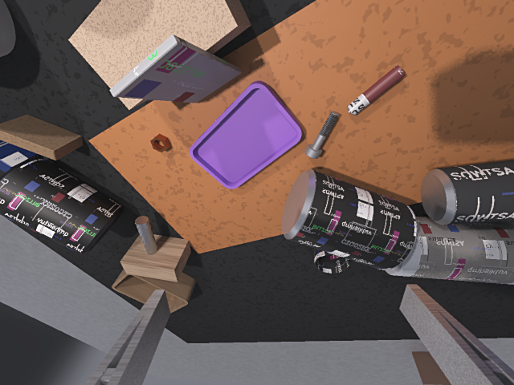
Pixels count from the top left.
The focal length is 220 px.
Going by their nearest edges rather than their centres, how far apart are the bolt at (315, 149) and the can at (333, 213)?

0.010 m

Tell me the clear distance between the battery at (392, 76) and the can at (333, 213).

0.057 m

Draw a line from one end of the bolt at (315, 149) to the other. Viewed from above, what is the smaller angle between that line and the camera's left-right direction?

71°

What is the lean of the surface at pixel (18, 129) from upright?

0°

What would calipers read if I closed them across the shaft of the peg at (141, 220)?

0.016 m

